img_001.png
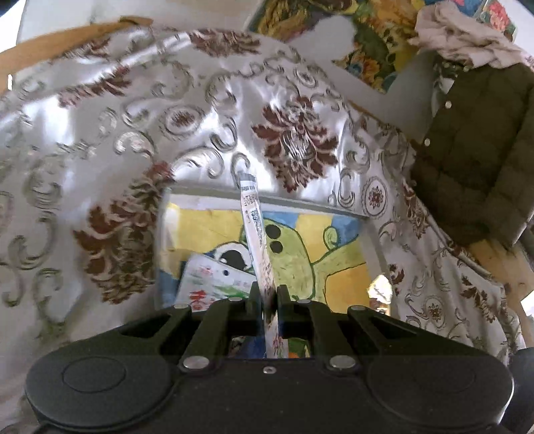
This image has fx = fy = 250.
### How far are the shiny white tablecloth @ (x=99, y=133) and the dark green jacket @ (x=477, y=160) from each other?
The estimated distance from the dark green jacket @ (x=477, y=160) to the shiny white tablecloth @ (x=99, y=133) is 33.2 inches.

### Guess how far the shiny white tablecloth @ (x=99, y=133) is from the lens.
From the viewpoint of this photo, the shiny white tablecloth @ (x=99, y=133) is 10.7 inches away.

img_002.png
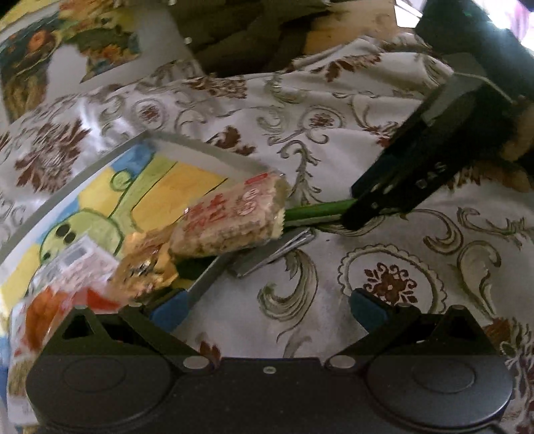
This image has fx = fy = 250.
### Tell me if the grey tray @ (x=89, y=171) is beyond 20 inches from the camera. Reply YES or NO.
NO

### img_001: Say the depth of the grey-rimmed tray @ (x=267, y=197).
The grey-rimmed tray @ (x=267, y=197) appears at a camera distance of 14.0 inches.

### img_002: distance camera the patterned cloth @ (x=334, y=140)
The patterned cloth @ (x=334, y=140) has a depth from the camera of 11.6 inches.

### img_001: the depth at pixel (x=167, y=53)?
The scene depth at pixel (x=167, y=53) is 14.6 inches.

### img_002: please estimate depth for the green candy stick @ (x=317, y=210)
The green candy stick @ (x=317, y=210) is at a depth of 9.2 inches.

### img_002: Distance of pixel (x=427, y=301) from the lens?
The z-distance from the camera to pixel (x=427, y=301) is 5.7 inches.

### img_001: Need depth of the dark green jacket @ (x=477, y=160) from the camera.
The scene depth at the dark green jacket @ (x=477, y=160) is 19.3 inches.

